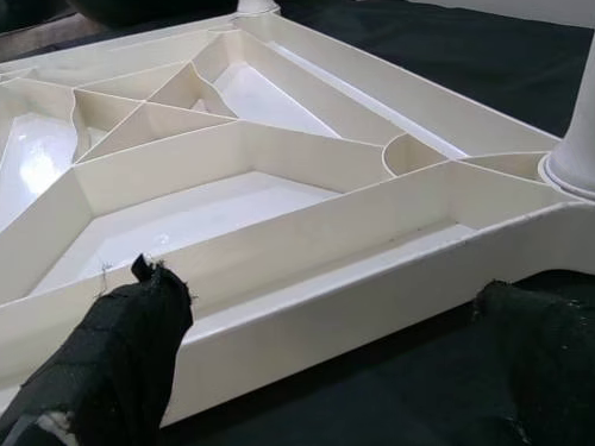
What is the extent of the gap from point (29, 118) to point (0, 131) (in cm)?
3.9

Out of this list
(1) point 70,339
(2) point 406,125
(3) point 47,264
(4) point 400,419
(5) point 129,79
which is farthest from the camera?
(5) point 129,79

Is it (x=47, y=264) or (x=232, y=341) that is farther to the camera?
(x=47, y=264)

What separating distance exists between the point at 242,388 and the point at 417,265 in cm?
6.7

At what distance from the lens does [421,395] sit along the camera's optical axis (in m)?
0.146

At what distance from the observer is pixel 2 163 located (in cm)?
32.6

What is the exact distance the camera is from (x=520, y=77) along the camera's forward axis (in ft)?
1.149

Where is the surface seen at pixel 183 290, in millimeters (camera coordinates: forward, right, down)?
(103, -24, 14)

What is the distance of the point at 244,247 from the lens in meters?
0.169

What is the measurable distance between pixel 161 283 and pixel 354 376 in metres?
0.083

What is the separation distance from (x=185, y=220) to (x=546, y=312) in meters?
0.186

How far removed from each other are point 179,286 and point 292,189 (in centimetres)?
15.4

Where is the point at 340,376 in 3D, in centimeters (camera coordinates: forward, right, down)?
(15.5, 1.4, 4.9)

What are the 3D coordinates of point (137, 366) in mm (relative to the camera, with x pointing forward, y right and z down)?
(76, -25, 23)

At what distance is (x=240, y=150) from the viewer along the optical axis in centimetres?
26.6

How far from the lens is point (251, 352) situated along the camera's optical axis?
5.77 inches

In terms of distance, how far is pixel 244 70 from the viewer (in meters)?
0.447

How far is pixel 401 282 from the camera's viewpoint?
6.01 inches

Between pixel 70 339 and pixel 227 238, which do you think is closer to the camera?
pixel 70 339

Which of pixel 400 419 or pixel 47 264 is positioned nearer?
pixel 400 419

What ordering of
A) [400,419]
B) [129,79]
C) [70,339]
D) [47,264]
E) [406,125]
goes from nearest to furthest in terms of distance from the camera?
1. [70,339]
2. [400,419]
3. [47,264]
4. [406,125]
5. [129,79]

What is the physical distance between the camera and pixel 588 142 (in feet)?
0.549

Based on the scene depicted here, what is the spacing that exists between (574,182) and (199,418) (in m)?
0.153
